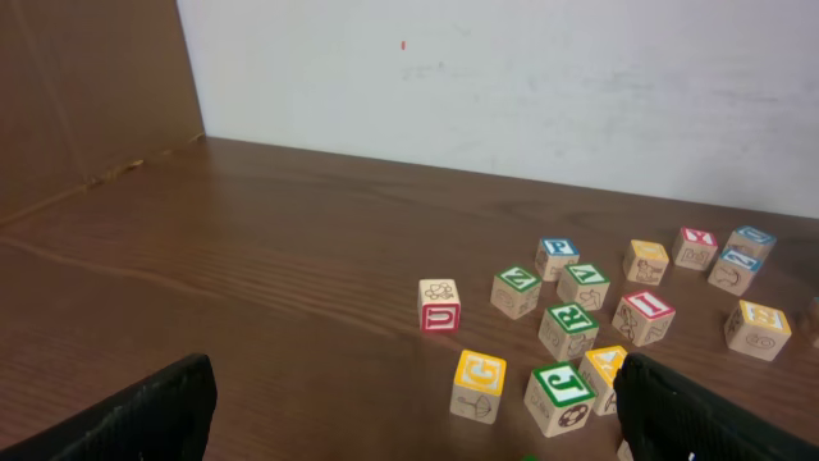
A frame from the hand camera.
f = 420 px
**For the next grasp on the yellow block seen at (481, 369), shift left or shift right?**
Right.

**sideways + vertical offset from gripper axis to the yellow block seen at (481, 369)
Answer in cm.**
4.5 cm right, then 12.5 cm down.

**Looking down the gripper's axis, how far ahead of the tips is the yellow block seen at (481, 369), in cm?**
Approximately 13.0 cm.

